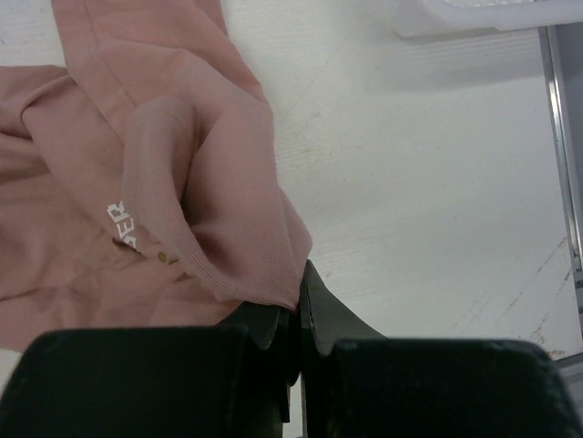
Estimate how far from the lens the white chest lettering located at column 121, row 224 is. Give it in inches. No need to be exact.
10 in.

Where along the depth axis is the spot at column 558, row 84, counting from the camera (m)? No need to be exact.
0.37 m.

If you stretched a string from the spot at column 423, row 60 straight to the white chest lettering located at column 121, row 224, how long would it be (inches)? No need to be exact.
12 in.

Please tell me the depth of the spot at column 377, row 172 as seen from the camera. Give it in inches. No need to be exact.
14 in.

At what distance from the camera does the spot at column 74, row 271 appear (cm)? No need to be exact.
29 cm.

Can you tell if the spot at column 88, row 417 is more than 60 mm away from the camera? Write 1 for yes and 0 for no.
0

